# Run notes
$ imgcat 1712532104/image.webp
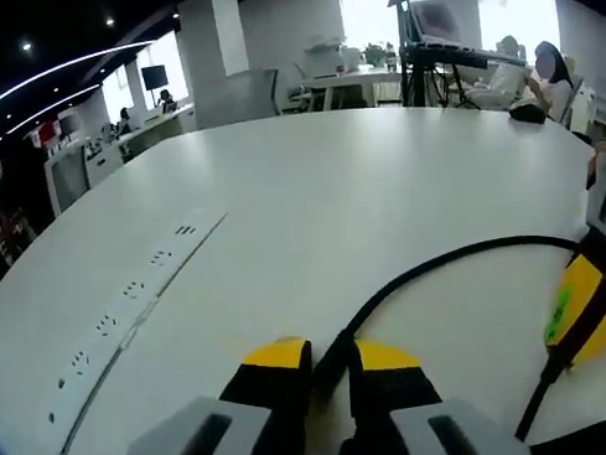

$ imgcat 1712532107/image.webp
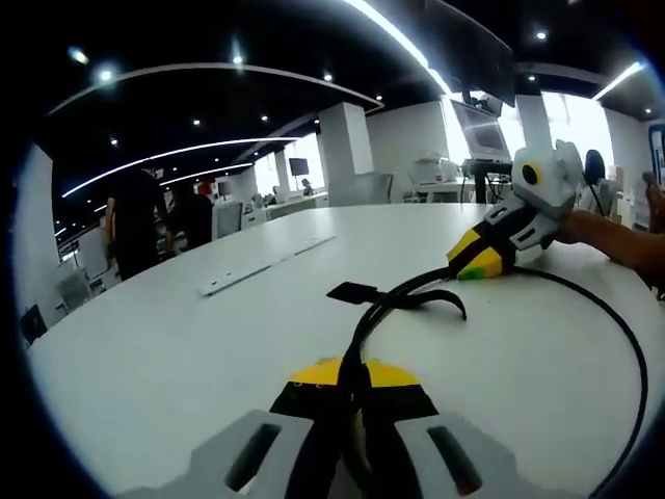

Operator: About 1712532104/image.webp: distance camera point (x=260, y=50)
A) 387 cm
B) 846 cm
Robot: A
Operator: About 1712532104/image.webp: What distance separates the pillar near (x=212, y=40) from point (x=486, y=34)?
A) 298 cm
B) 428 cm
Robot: B
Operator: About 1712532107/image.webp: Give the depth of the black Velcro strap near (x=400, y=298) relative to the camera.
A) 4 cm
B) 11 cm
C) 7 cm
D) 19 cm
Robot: D
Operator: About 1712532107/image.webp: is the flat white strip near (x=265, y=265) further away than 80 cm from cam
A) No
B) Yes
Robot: A
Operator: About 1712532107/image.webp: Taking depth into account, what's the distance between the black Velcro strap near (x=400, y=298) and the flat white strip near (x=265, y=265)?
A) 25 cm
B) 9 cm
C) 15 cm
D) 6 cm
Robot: A
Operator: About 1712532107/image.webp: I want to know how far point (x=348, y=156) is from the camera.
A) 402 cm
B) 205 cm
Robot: A
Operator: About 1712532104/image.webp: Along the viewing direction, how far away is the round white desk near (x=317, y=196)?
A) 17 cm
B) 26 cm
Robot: B
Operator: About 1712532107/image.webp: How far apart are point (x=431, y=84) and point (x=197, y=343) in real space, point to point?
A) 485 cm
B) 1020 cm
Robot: A
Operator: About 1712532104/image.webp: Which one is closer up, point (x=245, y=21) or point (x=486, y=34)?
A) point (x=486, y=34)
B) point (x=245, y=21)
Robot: A
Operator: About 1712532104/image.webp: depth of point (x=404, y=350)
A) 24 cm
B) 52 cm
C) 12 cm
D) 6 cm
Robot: C
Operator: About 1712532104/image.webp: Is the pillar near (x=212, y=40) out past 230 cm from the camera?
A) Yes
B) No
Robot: A
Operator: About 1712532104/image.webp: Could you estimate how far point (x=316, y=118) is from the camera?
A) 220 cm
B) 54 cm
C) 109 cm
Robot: B
